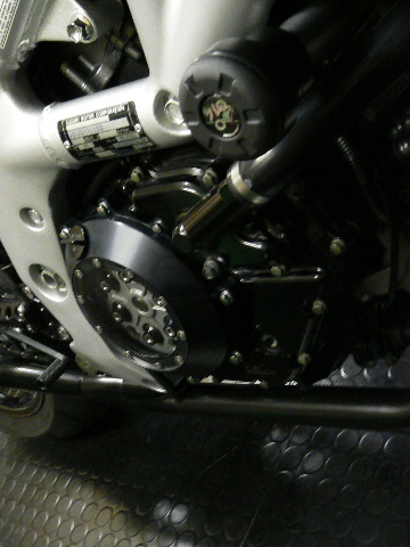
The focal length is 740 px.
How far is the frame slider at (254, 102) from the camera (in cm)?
38.1
